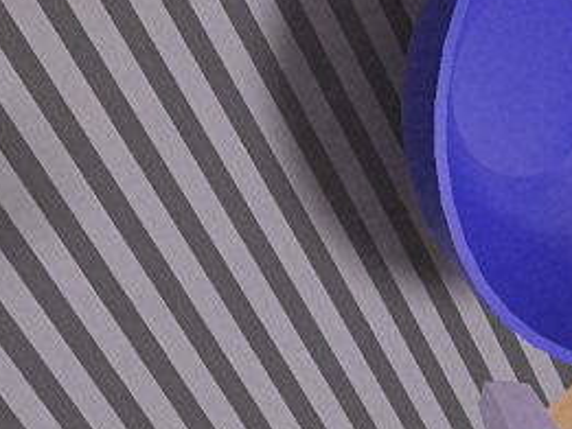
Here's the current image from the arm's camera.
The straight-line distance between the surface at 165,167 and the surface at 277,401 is 7.6cm.
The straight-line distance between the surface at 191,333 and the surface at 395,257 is 6.5cm.
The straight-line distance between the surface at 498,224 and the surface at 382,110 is 4.9cm.
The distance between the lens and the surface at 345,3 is 25.7cm.
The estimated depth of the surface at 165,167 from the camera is 24.1cm.
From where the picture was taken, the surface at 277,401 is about 27.3cm away.
